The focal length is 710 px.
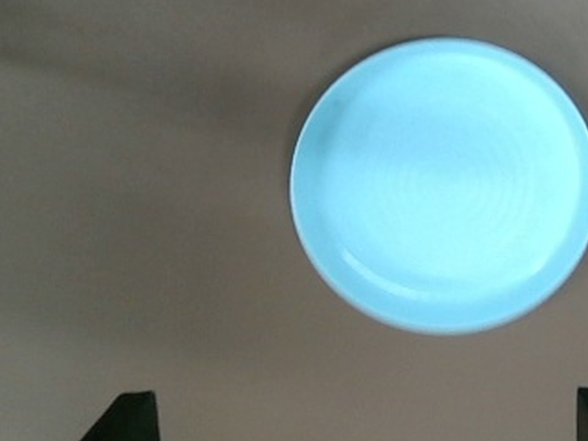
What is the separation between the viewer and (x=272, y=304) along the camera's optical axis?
0.480 m

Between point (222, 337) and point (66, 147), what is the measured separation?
0.158 meters

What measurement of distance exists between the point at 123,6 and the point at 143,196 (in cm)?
11.8

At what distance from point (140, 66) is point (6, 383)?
25.2 centimetres

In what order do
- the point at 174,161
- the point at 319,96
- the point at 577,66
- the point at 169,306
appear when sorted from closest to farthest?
the point at 577,66 → the point at 319,96 → the point at 174,161 → the point at 169,306

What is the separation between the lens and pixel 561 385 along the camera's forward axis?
461 millimetres

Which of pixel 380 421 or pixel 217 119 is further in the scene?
pixel 380 421

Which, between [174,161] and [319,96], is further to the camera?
[174,161]

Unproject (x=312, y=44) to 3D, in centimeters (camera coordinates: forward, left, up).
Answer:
(41.0, -1.1, 10.3)

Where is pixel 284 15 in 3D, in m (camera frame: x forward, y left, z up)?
(0.407, 0.005, 0.119)

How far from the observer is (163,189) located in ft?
1.521

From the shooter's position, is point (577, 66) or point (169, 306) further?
point (169, 306)

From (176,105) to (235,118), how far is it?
3.6 centimetres

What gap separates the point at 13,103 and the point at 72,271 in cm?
11.5

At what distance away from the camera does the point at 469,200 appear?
1.391ft

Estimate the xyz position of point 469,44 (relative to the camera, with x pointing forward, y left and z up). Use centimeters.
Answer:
(38.4, -9.9, 9.9)

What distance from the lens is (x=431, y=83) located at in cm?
40.1

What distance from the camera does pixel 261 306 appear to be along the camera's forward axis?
48.2 cm

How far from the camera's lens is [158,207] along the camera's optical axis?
469 millimetres

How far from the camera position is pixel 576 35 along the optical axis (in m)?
0.377

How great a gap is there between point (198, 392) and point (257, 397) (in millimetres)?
40

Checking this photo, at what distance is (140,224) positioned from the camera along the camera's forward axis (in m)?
0.476

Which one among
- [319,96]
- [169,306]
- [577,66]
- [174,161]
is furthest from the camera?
[169,306]
